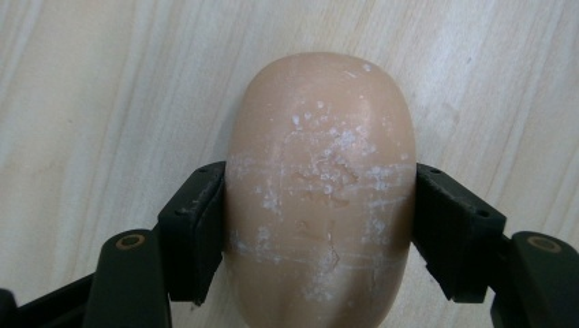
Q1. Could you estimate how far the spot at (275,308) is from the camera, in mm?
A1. ~73 millimeters.

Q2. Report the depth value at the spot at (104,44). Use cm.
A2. ~10.7 centimeters.

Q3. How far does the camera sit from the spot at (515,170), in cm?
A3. ~10.8 centimeters.

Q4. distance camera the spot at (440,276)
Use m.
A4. ~0.075 meters.

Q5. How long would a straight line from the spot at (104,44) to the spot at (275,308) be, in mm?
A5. ~108 millimeters.

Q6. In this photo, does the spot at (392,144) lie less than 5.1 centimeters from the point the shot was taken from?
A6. No.

